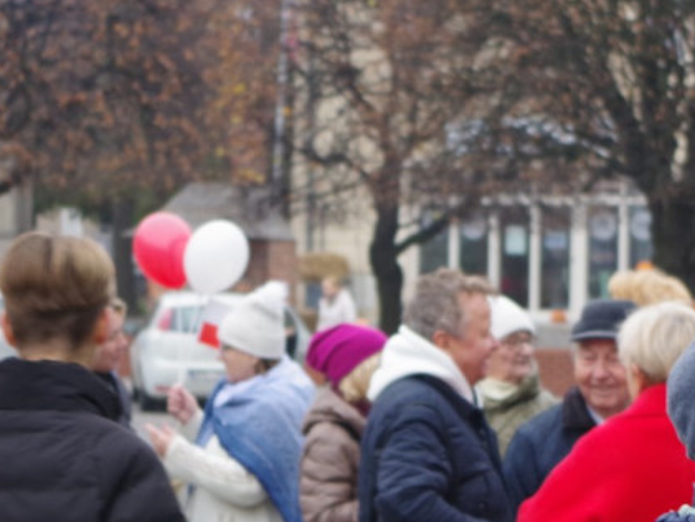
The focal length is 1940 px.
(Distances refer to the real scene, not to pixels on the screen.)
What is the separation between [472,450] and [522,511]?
0.80 meters

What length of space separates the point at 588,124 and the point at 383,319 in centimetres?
833

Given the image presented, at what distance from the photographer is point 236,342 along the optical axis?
24.3 feet

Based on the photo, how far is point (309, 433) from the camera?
6.86 metres

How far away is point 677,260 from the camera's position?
24.3m

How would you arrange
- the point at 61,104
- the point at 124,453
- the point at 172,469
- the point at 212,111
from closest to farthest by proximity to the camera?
the point at 124,453, the point at 172,469, the point at 61,104, the point at 212,111

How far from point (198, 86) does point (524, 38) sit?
419 centimetres

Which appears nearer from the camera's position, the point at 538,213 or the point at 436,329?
the point at 436,329

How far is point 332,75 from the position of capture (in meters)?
30.3

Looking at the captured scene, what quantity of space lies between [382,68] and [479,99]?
5.64m

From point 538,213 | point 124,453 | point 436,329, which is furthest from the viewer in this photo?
point 538,213

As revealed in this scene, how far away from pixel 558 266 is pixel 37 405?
125ft

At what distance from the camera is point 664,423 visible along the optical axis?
484cm

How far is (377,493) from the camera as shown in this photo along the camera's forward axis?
5701 millimetres

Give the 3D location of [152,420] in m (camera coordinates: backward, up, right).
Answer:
(-26.23, -2.15, -2.62)

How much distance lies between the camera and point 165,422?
25892 mm

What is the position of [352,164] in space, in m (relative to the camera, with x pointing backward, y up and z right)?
(-30.27, 1.50, 0.08)

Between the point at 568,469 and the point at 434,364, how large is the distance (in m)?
0.99

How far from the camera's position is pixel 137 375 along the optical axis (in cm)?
2839

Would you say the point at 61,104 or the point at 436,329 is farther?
the point at 61,104

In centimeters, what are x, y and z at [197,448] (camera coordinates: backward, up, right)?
(-731, -70, -56)

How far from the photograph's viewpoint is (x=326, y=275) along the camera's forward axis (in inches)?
1579

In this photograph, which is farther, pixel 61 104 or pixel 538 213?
pixel 538 213
